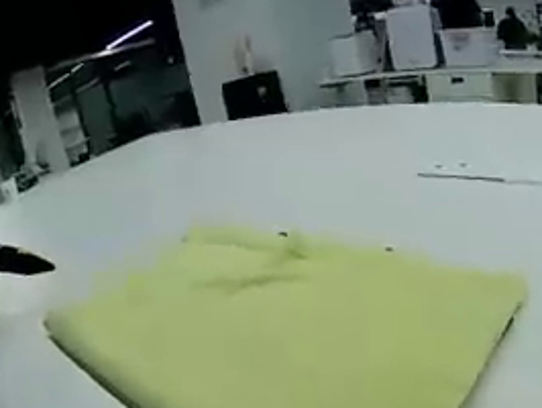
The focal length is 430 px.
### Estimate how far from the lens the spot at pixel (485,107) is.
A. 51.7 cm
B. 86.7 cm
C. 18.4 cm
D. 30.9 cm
B

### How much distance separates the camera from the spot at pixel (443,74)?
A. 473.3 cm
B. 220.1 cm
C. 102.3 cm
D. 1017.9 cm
B

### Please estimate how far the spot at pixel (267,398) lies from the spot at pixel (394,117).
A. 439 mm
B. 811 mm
B

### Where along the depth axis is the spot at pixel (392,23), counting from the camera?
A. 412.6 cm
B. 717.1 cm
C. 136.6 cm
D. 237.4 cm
D

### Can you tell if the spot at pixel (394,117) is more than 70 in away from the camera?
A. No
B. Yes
A

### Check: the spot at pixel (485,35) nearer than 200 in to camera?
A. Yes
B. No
A

